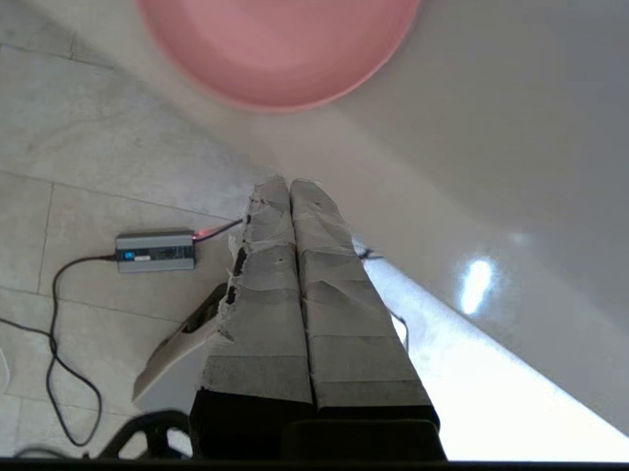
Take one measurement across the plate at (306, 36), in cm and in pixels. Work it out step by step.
True size ≈ 17.2 cm
Opposite edges: (151, 36), (405, 36)
Size in pixels = 405 − 151 = 254 px
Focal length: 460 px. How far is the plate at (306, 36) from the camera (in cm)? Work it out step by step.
Distance from the camera = focal length × true size / size in pixels = 460 × 17.2 / 254 = 31.1 cm
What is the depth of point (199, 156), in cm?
124.9
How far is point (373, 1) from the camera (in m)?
0.320
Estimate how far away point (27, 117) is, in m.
1.213
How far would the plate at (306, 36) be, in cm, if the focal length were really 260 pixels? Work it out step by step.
Distance from the camera = focal length × true size / size in pixels = 260 × 17.2 / 254 = 17.6 cm
